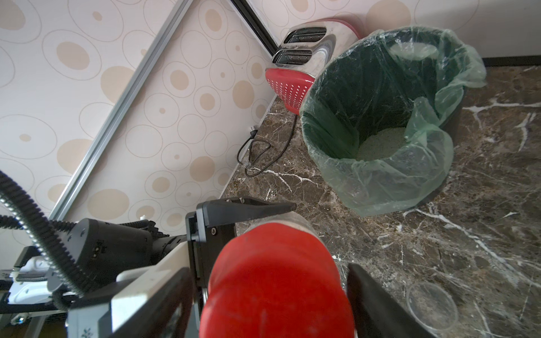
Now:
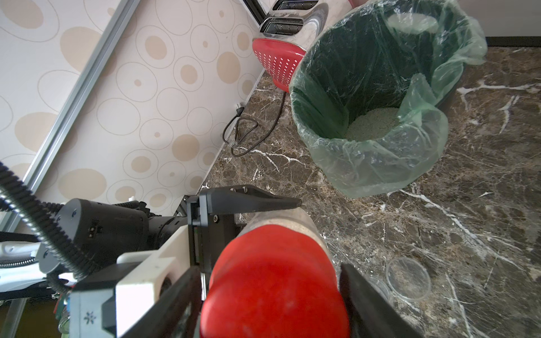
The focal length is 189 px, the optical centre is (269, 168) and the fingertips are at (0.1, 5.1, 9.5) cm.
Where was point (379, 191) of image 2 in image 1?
[391, 209]
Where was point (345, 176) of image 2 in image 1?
[355, 194]
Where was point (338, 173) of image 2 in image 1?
[348, 192]
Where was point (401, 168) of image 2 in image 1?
[409, 186]
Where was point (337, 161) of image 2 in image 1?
[346, 180]
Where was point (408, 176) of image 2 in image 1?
[417, 194]
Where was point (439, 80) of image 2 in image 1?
[441, 103]
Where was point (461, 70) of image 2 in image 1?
[462, 93]
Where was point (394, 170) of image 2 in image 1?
[402, 188]
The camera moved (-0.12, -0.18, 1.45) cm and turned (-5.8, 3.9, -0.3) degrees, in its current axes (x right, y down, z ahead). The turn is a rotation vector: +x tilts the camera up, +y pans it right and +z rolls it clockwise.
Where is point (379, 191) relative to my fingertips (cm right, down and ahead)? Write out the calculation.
Match in image 1: (391, 209)
Lens distortion: small
Corrected for the turn = (391, 209) rotated by (5.8, -3.9, 0.3) degrees = (372, 189)
Disparity in x = 372 - 379 = -7 px, too small to triangulate
Depth by eye ≈ 20.4 cm
Right of the camera = (x - centre x) * depth / focal length = (379 - 269) * 20.4 / 189 = 11.9 cm
Down from the camera = (y - centre y) * depth / focal length = (191 - 168) * 20.4 / 189 = 2.5 cm
From the fingertips = (right, down, depth) - fingertips = (11.9, 2.5, 20.4) - (0.1, 5.1, 9.5) = (11.8, -2.6, 10.9) cm
Would closing now pinch that exact spot? no
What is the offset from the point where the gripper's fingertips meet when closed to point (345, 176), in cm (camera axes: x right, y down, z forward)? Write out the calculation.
Match in image 1: (355, 194)
Lens distortion: small
Corrected for the turn = (355, 194) rotated by (5.8, -3.9, 0.3) degrees = (339, 175)
Disparity in x = 339 - 345 = -6 px, too small to triangulate
Depth by eye ≈ 22.2 cm
Right of the camera = (x - centre x) * depth / focal length = (345 - 269) * 22.2 / 189 = 8.9 cm
Down from the camera = (y - centre y) * depth / focal length = (176 - 168) * 22.2 / 189 = 0.9 cm
From the fingertips = (right, down, depth) - fingertips = (8.9, 0.9, 22.2) - (0.1, 5.1, 9.5) = (8.8, -4.2, 12.7) cm
Would closing now pinch that exact spot? no
